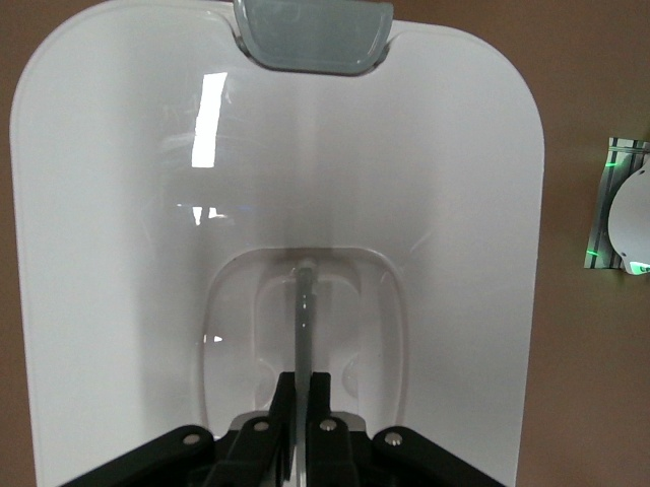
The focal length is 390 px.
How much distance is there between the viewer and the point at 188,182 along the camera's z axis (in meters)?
0.18

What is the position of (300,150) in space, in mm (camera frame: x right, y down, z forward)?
(-13, -44, 179)

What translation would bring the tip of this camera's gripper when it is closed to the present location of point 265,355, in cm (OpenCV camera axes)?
(-2.0, -1.0, 2.6)

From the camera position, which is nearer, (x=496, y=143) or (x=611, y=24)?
(x=496, y=143)

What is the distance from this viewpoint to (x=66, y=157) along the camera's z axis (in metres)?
0.16

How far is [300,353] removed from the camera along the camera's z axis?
0.17m

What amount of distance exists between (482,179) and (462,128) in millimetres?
26

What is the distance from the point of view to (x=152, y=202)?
0.581ft

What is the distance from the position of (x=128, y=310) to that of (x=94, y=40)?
11.5 cm

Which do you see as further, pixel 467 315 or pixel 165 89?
pixel 467 315

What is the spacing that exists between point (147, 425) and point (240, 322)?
0.06 meters

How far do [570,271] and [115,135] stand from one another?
1.971 ft

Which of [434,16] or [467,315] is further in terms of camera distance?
[434,16]

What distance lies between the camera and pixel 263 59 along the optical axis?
167mm

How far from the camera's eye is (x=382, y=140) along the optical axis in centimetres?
18.2

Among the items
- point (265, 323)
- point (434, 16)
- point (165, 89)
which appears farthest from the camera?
point (434, 16)

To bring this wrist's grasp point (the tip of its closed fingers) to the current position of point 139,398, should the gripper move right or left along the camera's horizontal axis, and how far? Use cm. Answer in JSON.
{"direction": "left", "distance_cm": 7.8}

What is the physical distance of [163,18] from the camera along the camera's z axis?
0.516 ft

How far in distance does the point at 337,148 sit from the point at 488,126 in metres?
0.07

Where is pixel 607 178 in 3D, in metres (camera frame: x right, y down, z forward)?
(0.397, -0.099, 0.553)

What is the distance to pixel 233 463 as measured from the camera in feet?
0.31

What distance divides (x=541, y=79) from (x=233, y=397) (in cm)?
52.3

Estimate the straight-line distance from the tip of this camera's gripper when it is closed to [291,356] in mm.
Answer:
26

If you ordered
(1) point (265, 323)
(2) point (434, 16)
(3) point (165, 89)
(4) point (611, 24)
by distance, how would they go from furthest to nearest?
(4) point (611, 24) > (2) point (434, 16) > (1) point (265, 323) > (3) point (165, 89)

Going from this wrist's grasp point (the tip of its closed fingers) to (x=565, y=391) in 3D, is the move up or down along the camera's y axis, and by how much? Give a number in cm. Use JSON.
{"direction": "down", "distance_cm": 16.0}

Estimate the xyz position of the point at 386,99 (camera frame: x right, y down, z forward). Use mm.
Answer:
(26, -67, 177)

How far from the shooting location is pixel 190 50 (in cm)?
16.3
